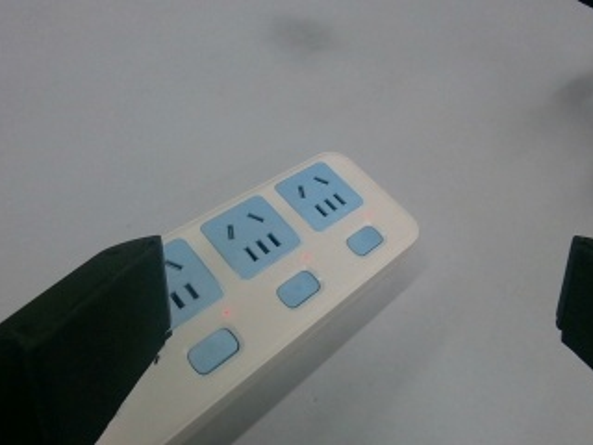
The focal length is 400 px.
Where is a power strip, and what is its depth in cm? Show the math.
Location: (273, 262)
Opposite edges: (177, 228), (281, 363)
Apparent span = sqrt((281 - 177)^2 + (363 - 228)^2) = 170 px
True span: about 7.3 cm
Distance = focal length * true span / apparent span = 400 * 7.3 / 170 = 17.2 cm
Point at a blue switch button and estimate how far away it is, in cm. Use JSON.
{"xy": [215, 349], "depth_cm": 15.1}
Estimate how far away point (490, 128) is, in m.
0.312
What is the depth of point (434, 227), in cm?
24.5
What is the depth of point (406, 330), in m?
0.203
